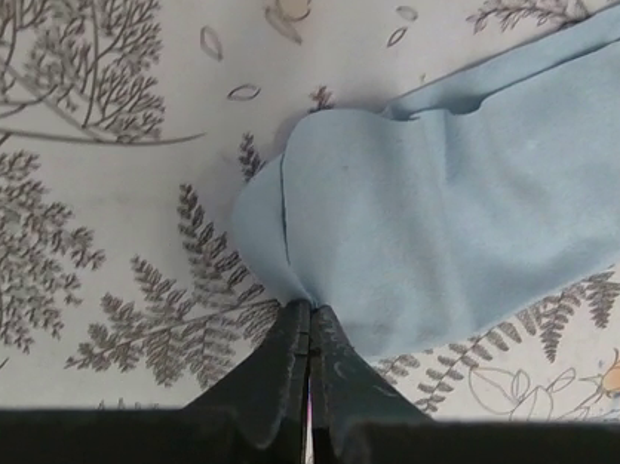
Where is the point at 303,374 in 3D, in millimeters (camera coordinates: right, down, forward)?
(-1, 24, 98)

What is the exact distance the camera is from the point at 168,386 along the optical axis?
0.150 meters

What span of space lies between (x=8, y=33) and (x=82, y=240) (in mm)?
45

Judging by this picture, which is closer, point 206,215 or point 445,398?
point 206,215

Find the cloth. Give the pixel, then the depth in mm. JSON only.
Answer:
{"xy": [506, 178], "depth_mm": 150}

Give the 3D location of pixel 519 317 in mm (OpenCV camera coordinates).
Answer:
(62, 26, 170)

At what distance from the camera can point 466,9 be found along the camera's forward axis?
132 mm

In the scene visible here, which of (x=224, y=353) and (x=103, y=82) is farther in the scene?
(x=224, y=353)

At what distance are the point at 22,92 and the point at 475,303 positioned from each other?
124 millimetres

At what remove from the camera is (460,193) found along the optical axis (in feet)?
0.488

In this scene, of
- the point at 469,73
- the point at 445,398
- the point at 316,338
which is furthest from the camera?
the point at 445,398

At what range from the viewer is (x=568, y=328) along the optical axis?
0.177 meters

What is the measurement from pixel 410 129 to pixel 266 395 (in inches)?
3.05

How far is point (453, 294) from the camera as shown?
6.24 inches

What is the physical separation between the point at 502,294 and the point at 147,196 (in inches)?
3.97

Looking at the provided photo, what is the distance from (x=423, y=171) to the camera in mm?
143

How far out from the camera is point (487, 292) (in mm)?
163

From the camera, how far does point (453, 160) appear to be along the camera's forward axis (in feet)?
0.476
